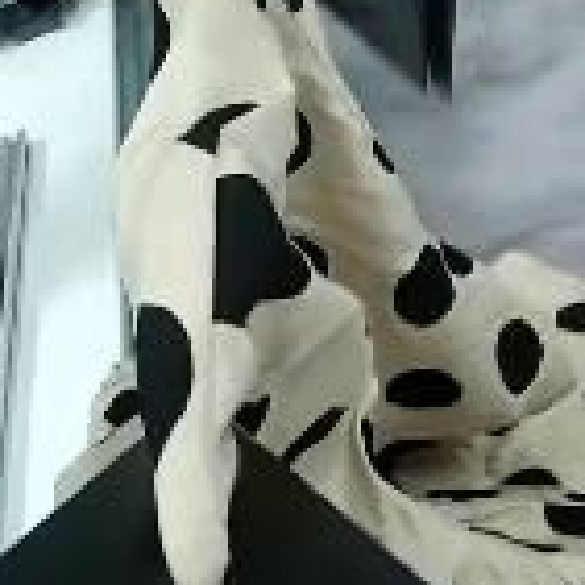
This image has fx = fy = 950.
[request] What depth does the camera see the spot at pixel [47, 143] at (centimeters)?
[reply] ~82.7 centimeters.
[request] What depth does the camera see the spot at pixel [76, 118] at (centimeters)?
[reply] ~84.1 centimeters.
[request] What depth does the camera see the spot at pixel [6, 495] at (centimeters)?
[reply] ~52.7 centimeters.
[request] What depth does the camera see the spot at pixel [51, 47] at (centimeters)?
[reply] ~97.7 centimeters.
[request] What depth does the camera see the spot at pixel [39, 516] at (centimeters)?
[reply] ~50.7 centimeters.
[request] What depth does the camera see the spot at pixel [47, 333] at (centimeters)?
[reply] ~62.5 centimeters.
